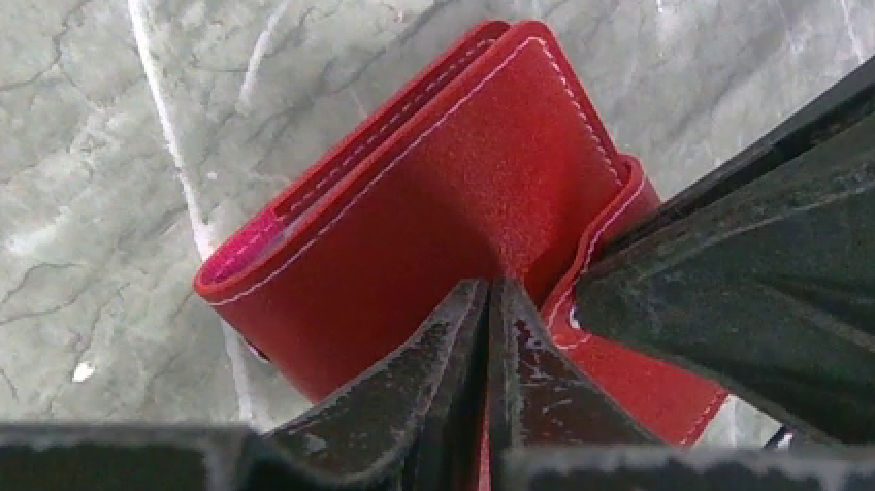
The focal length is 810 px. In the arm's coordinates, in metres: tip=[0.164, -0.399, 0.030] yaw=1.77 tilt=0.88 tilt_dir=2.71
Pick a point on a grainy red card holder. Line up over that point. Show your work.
Grainy red card holder: at (488, 174)
Spot straight below the gripper: (461, 273)
Offset right in the picture: about -0.005 m (as if seen from straight overhead; perspective puts the point's pixel right of the landing spot)
Offset up in the picture: about 0.024 m
Picture right, in the arm's axes = (cos(yaw), sin(yaw)) = (cos(1.77), sin(1.77)) = (-0.198, 0.980)
Picture up, in the arm's axes = (-sin(yaw), cos(yaw)) = (-0.980, -0.198)
Move = offset right * picture right + offset up * picture up = -0.005 * (-0.198, 0.980) + 0.024 * (-0.980, -0.198) = (-0.023, -0.010) m
New position = tip + move = (0.164, -0.399) + (-0.023, -0.010) = (0.141, -0.409) m
Distance to move = sqrt((-0.023)^2 + (-0.010)^2) = 0.025 m
Lined up already (within 0.02 m)? 0.025 >= 0.02, so no
